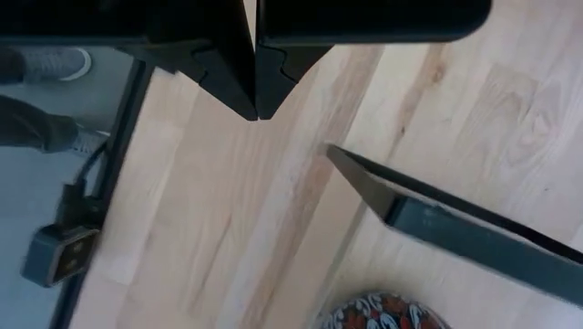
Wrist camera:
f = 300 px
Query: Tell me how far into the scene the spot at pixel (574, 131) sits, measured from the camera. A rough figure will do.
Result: Approximately 27 cm
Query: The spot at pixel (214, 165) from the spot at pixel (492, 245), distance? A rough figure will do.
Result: Approximately 23 cm
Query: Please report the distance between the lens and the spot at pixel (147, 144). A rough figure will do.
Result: Approximately 28 cm
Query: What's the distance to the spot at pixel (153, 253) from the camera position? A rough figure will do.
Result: Approximately 29 cm
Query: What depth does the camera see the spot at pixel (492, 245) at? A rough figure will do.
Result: Approximately 10 cm
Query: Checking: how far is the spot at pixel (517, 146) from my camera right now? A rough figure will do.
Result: Approximately 27 cm
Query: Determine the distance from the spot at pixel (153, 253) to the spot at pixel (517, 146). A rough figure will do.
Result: Approximately 36 cm
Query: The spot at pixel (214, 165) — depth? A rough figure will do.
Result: Approximately 28 cm
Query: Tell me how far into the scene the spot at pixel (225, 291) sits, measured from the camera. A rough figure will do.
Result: Approximately 30 cm
